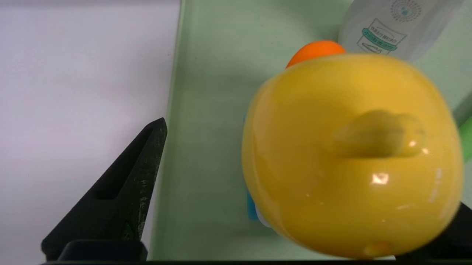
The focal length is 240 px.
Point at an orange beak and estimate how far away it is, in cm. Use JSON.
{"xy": [315, 51], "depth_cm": 6.8}
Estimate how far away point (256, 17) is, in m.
0.176
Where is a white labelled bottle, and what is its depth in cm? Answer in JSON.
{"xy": [394, 25], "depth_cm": 10.9}
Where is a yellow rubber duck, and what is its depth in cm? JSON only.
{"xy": [350, 154], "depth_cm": 4.0}
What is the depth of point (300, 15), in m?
0.173
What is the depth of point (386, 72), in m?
0.043
